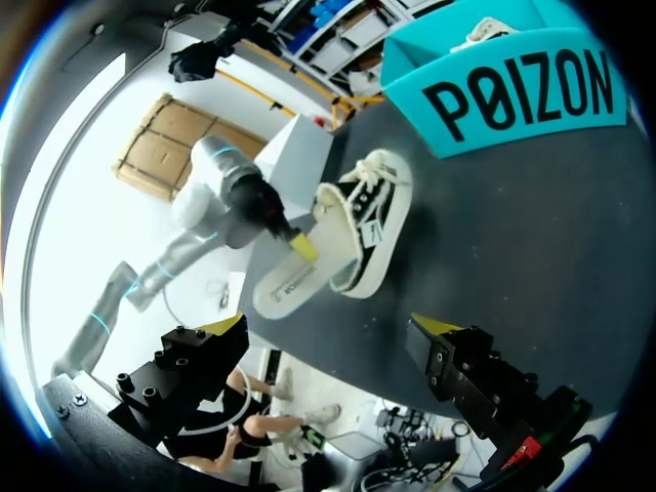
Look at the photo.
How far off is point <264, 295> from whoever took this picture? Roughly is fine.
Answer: Maybe 27 cm.
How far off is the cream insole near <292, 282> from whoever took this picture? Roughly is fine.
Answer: Maybe 28 cm.
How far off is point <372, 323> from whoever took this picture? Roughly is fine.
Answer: Maybe 30 cm.
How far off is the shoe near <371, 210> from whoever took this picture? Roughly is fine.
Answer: Maybe 30 cm.
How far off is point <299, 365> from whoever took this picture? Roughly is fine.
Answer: Maybe 149 cm.
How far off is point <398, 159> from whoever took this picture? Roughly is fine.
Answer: Maybe 33 cm.
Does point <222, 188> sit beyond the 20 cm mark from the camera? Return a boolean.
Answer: true
